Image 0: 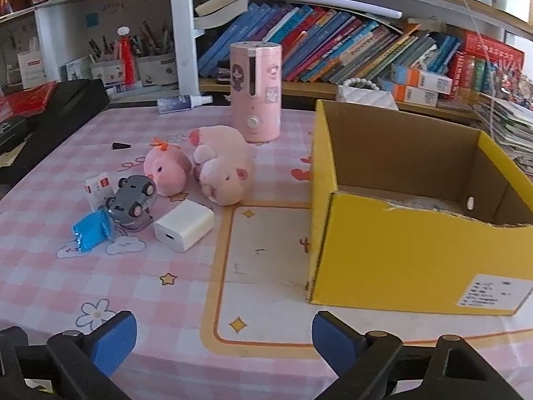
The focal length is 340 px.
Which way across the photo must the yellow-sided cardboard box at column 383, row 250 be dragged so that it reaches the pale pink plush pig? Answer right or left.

left

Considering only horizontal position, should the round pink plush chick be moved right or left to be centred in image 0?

right

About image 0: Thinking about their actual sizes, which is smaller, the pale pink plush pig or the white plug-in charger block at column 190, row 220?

white plug-in charger block

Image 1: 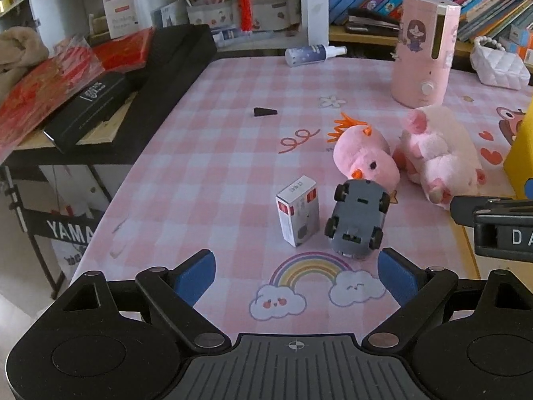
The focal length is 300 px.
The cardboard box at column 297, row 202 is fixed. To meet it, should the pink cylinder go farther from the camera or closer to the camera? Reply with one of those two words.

closer

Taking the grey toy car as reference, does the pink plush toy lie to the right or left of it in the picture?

right

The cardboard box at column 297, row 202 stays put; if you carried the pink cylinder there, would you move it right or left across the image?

left

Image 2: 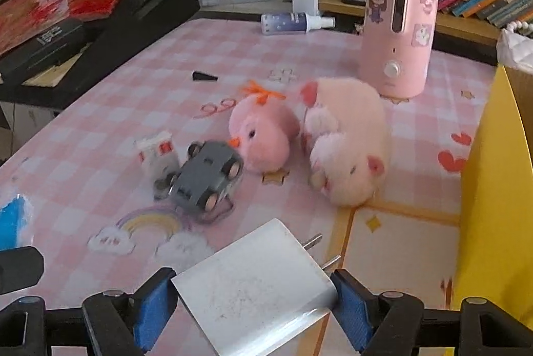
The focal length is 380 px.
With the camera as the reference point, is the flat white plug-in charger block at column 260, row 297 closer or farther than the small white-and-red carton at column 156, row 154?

closer

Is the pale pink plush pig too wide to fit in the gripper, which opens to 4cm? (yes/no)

yes

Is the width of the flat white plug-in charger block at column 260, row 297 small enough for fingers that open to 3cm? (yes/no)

no

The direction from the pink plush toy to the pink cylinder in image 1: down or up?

up

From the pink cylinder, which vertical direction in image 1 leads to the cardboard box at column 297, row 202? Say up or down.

down

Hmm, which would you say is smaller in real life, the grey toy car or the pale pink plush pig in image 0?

grey toy car

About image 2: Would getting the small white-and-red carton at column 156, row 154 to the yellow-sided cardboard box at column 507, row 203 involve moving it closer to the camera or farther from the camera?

closer

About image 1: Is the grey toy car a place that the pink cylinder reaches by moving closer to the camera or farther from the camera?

closer

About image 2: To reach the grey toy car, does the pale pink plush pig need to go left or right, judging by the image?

left

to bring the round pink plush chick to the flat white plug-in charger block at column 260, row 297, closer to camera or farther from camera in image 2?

closer

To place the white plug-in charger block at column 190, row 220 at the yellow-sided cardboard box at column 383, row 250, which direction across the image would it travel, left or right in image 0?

right

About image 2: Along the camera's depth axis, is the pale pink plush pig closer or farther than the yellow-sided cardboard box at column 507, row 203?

farther

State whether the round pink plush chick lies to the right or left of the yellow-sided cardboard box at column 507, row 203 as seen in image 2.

left

